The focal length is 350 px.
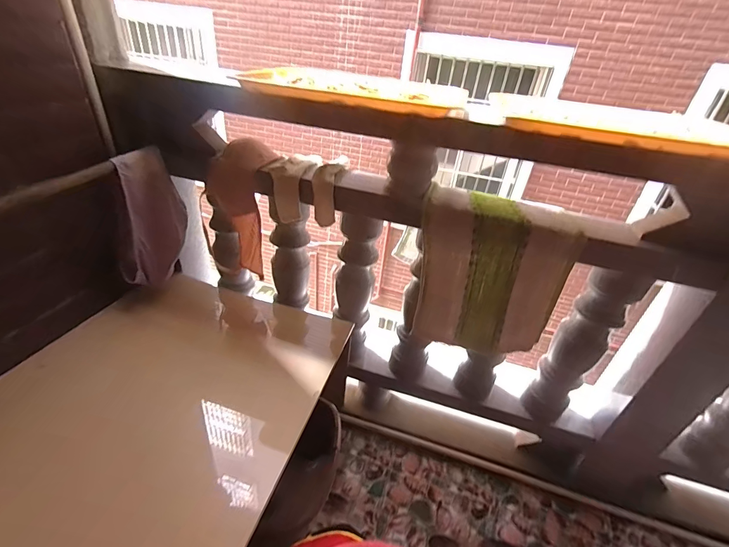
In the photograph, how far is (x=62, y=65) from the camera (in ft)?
2.296

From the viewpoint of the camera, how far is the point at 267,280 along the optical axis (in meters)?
1.034

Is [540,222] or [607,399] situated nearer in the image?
[540,222]

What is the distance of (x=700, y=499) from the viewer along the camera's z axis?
963 mm

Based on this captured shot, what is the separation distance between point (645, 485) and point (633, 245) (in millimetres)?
781

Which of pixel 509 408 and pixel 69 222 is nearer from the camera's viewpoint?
pixel 69 222

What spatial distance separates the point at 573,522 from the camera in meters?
0.957

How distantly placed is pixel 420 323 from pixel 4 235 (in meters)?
0.800

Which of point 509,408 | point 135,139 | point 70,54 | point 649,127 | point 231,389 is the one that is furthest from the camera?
point 231,389

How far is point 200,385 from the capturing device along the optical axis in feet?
3.656

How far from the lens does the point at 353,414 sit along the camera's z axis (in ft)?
3.756

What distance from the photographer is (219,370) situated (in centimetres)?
113.6

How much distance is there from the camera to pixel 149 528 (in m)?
1.042

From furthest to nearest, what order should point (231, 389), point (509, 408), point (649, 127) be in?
1. point (231, 389)
2. point (509, 408)
3. point (649, 127)

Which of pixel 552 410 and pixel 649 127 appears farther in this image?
pixel 552 410

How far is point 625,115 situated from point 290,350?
3.357ft

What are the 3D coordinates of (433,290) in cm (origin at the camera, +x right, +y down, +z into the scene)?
(15.7, 3.8, 80.4)

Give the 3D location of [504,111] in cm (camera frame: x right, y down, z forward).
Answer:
(24.6, -28.6, 62.0)

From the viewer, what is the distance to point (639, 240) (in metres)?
0.686

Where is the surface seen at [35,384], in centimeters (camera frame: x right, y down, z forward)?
(-68.7, 23.3, 73.5)

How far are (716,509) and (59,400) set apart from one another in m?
1.679

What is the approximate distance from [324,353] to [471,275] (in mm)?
596

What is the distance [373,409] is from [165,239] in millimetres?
784
